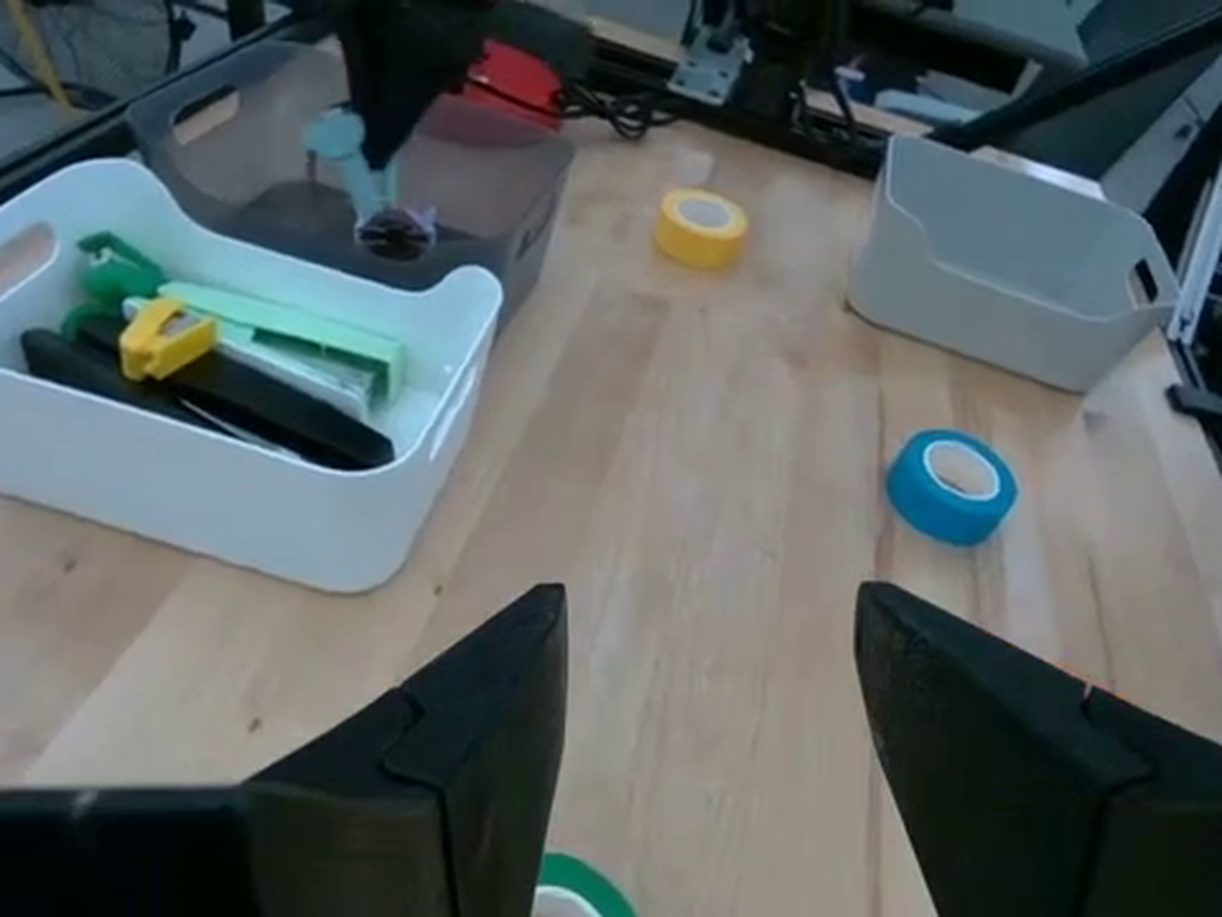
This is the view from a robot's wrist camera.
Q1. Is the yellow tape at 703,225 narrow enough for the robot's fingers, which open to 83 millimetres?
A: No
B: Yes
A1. B

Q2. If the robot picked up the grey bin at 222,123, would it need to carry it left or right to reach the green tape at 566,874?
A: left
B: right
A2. B

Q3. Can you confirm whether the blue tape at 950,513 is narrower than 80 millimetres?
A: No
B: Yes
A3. B

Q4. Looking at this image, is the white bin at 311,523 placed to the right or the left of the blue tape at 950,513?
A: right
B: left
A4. B

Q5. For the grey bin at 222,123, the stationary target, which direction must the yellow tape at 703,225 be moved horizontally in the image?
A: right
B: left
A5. B

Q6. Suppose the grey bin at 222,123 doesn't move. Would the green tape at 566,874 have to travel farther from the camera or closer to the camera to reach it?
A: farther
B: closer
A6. A

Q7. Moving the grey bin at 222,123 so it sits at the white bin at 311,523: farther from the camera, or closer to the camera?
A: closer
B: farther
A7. A

